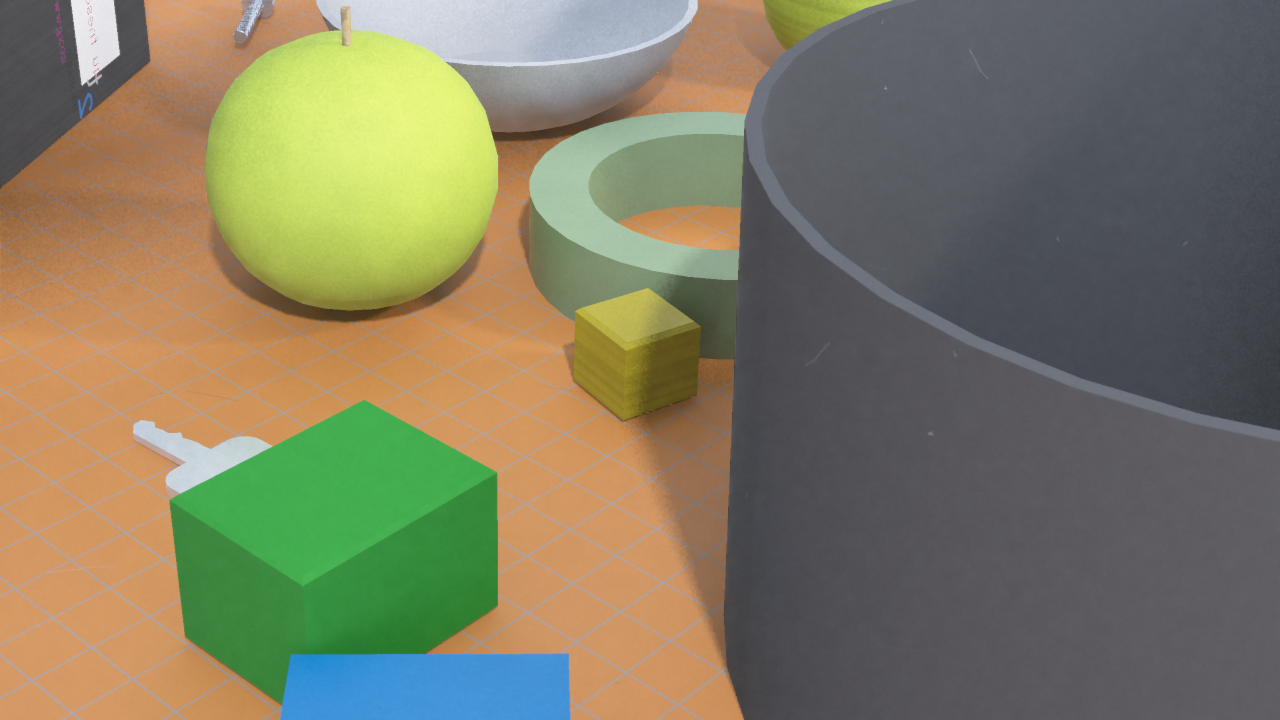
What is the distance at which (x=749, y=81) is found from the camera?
0.657 meters

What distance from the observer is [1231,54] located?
1.390 feet

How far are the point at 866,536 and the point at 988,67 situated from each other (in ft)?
0.504

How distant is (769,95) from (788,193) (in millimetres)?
36

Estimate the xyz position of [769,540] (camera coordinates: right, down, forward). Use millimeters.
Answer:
(24, 33, 338)

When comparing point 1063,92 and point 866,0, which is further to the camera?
point 866,0

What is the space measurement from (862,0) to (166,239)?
0.793 feet

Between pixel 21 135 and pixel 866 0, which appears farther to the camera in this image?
pixel 866 0

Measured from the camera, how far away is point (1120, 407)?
26.0cm

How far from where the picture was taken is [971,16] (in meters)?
0.409

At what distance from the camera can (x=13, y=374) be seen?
1.546ft

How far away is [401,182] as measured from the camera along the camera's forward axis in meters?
0.465

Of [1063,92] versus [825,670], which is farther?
[1063,92]

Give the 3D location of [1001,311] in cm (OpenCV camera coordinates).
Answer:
(8.9, -1.2, 45.4)

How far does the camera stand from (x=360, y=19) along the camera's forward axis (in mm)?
634

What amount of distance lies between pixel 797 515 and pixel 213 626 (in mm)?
127

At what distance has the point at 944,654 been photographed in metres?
0.300
